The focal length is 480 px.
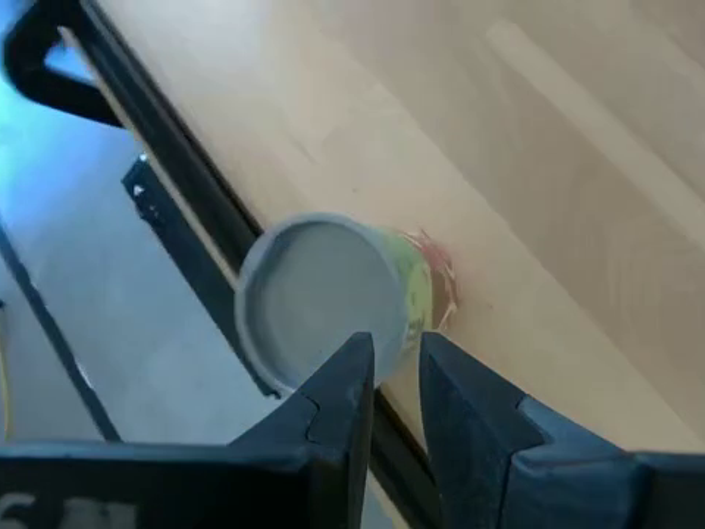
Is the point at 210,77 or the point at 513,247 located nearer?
the point at 513,247

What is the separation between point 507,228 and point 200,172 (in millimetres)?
173

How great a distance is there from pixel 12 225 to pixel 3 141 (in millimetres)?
322

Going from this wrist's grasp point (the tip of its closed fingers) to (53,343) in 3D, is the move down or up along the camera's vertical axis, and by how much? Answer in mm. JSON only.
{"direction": "down", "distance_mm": 253}

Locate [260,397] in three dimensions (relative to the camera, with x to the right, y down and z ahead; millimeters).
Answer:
(-245, 355, 1260)

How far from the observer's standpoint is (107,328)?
59.67 inches

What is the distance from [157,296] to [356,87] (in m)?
1.33

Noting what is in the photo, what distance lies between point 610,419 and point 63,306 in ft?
5.87

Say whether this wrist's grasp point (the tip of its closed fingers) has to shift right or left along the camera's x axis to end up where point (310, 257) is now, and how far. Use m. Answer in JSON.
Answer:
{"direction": "left", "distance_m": 0.024}

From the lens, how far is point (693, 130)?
0.602ft

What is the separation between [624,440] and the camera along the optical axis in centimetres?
19.3

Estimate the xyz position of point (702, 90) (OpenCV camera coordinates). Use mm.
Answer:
(135, -67, 182)

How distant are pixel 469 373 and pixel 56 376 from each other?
190.1 cm

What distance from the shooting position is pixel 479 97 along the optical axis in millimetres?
217

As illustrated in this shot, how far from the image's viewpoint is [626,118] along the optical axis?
193 millimetres

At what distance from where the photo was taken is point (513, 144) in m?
0.21

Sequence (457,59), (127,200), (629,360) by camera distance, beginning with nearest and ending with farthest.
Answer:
(629,360), (457,59), (127,200)

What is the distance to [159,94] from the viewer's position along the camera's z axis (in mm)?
296

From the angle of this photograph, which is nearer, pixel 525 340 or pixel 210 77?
pixel 525 340

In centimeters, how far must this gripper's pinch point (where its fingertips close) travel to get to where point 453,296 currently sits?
11.8

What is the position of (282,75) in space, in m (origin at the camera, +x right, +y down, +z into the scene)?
(-0.038, -0.103, 0.259)

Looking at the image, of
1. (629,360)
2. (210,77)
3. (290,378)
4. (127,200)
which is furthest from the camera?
(127,200)

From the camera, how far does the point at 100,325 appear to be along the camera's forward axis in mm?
1529

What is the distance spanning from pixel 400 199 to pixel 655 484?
0.667 feet

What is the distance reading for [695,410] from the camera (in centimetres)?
18.3

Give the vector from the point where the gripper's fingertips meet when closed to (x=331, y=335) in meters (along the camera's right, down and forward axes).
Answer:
(-0.017, 0.004, 0.050)
